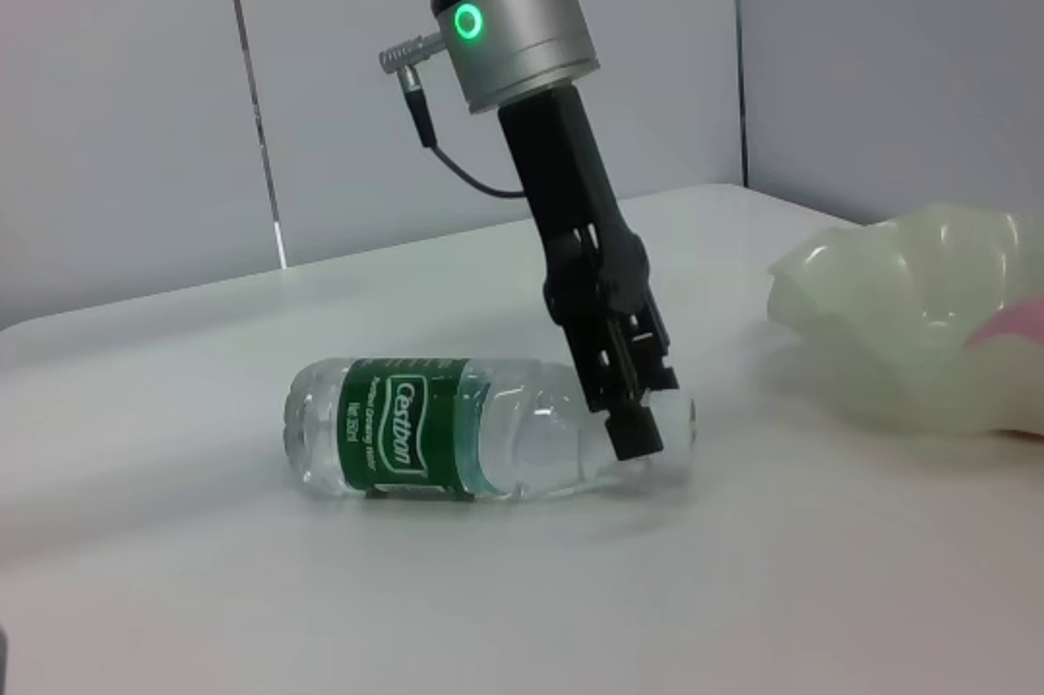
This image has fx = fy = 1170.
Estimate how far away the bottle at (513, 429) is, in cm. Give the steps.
Physical size ≈ 17.9 cm
Edge pixels: (285, 425), (693, 433)
Size in the image = √((693 - 285)² + (433 - 425)²) = 408 px
Distance from the camera = focal length × physical size / size in the image = 1170 × 17.9 / 408 = 51.3 cm
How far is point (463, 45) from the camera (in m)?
0.43
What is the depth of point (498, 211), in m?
0.97
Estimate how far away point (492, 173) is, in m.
0.96
